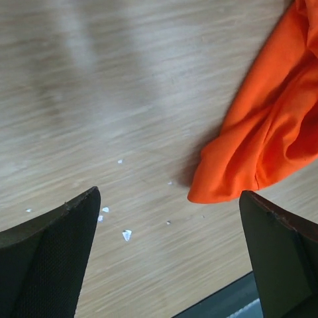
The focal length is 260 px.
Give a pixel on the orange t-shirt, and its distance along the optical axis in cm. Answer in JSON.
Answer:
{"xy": [296, 106], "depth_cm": 22.5}

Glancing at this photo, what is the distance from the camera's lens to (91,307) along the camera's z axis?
0.31 metres

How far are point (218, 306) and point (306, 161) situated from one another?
1.100 feet

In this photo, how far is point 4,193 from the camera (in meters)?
0.20

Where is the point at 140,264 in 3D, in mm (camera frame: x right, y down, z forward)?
(-21, 124, 306)

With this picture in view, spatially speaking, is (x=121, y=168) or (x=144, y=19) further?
(x=121, y=168)

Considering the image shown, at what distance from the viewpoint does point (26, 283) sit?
76 millimetres

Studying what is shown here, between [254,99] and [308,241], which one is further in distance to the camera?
[254,99]

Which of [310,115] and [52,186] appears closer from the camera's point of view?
[52,186]

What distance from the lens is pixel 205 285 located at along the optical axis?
398mm

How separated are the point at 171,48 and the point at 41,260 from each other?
16.2cm

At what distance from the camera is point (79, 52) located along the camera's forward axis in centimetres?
17.0

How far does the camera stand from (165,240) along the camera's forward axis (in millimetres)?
302

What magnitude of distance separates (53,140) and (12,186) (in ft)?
0.16

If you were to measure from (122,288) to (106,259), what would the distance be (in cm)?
6.3

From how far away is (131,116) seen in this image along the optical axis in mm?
206

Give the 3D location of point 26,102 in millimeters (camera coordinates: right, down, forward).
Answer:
(-85, -37, 173)

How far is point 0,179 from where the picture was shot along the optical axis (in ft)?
0.63
